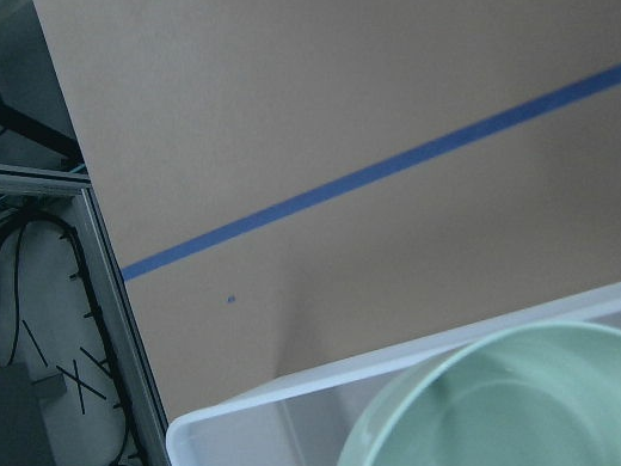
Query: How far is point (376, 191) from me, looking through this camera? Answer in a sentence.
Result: That's 339 mm.
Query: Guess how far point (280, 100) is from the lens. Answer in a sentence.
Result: I'd estimate 360 mm.
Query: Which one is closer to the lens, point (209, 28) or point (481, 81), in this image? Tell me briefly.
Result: Closer: point (481, 81)
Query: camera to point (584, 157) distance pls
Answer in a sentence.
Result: I'd say 302 mm.
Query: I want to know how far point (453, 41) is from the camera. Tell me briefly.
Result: Roughly 324 mm from the viewpoint.
